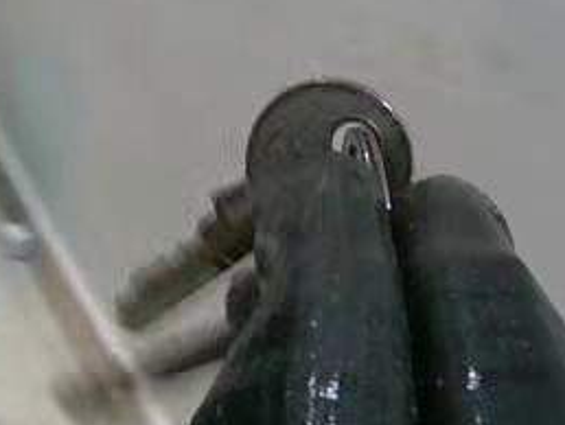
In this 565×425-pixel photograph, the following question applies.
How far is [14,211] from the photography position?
129.6 centimetres

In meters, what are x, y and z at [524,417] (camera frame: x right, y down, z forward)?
(0.016, 0.014, 0.060)

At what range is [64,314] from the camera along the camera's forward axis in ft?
3.91

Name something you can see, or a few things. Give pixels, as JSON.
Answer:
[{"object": "ring", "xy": [325, 143]}]

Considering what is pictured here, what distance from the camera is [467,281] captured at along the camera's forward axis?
0.07 m

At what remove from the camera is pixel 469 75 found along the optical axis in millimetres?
589

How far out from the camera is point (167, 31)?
897 mm

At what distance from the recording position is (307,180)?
3.41 inches

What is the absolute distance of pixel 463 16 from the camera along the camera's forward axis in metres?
0.59

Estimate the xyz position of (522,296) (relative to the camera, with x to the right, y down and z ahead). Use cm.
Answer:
(1.9, 0.7, 6.9)

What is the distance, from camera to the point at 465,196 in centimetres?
8.5
